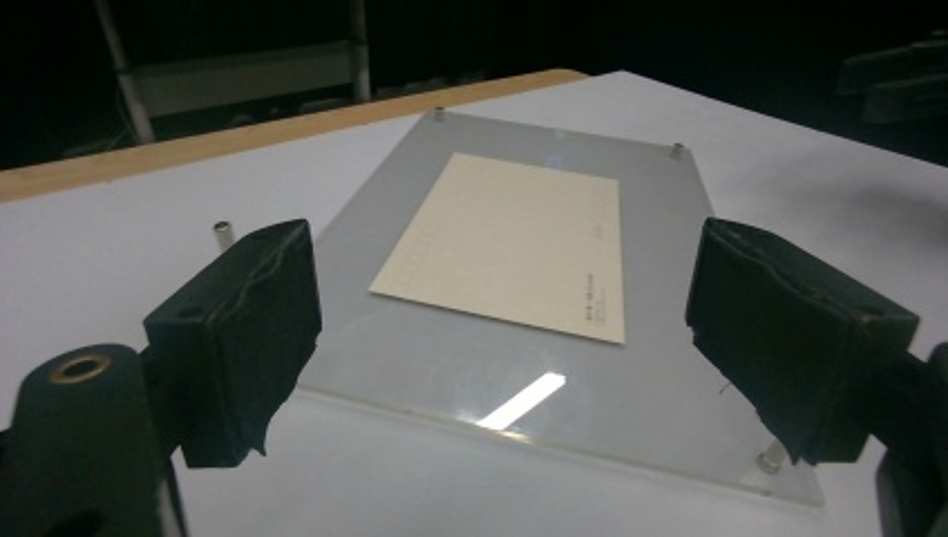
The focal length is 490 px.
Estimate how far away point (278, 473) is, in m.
0.172
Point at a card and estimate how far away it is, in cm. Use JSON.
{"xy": [508, 238], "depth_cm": 30.6}
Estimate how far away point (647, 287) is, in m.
0.278
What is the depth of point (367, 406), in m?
0.198
